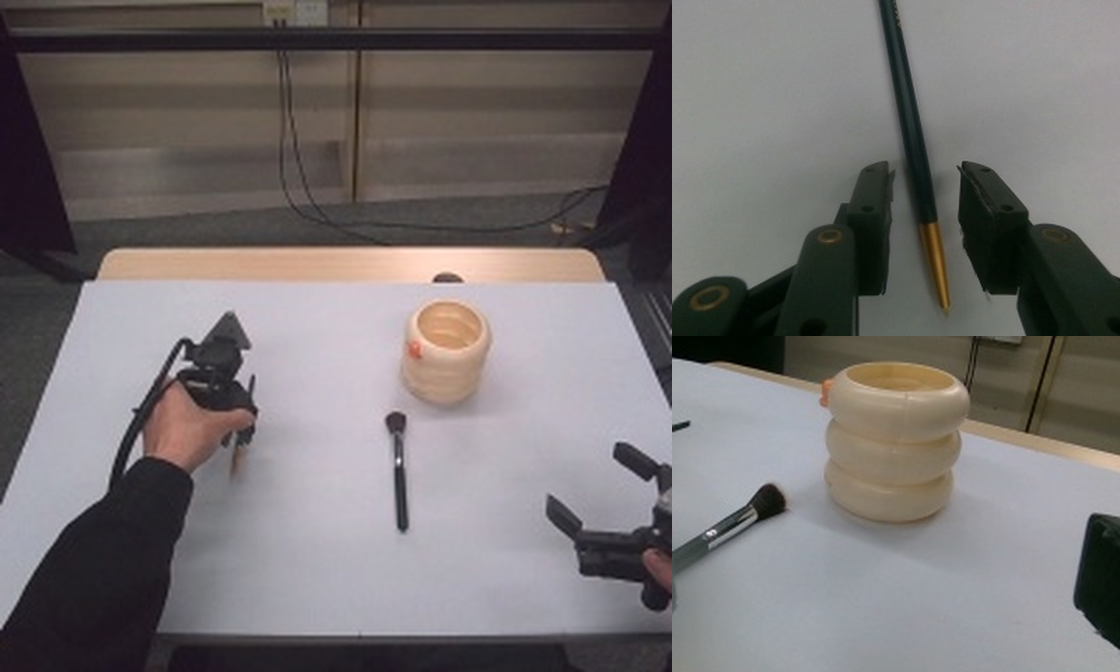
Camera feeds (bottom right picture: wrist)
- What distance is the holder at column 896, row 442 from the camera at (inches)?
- Approximately 11 in.
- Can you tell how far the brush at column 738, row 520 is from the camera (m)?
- Approximately 0.28 m.
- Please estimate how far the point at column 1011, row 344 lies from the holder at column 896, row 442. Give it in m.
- Approximately 1.33 m.
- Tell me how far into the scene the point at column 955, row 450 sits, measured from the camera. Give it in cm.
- Approximately 31 cm.
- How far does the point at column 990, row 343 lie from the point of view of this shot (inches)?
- Approximately 58 in.
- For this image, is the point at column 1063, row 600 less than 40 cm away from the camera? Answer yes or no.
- Yes.
